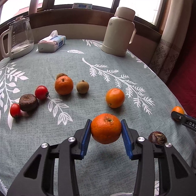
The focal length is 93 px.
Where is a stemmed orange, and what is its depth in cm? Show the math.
Pixel: (106, 128)
Opposite edges: (91, 133), (121, 123)
Size in the image = √((121 − 91)² + (133 − 123)²) = 32 px
Physical size ≈ 3.7 cm
Distance from the camera = focal length × physical size / size in the image = 93 × 3.7 / 32 = 10.8 cm
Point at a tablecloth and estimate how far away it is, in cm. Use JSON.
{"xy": [79, 65], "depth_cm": 26.6}
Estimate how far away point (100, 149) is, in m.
0.125
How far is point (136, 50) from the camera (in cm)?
75.2
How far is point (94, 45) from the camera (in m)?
0.437
